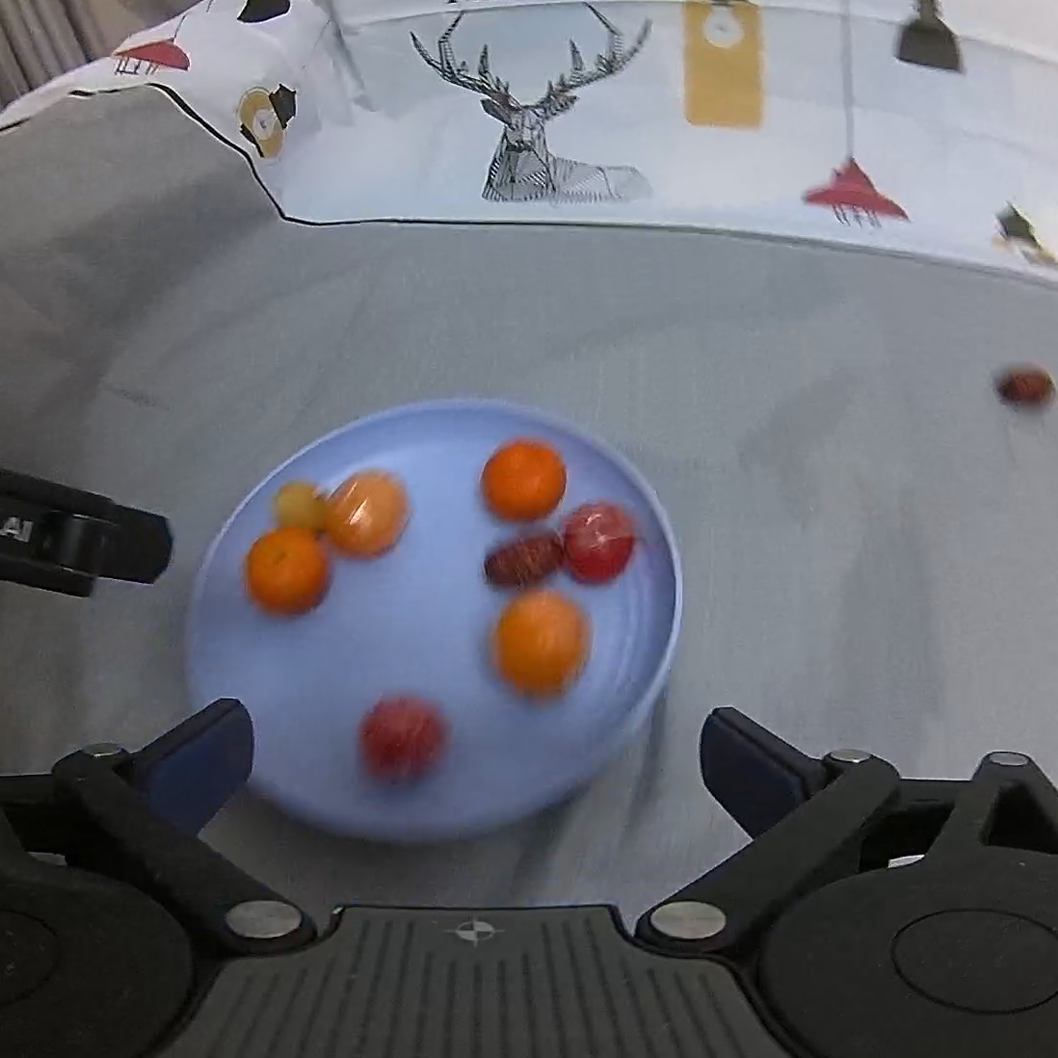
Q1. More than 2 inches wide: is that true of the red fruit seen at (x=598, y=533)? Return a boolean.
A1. False

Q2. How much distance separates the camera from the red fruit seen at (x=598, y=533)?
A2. 28.2 centimeters.

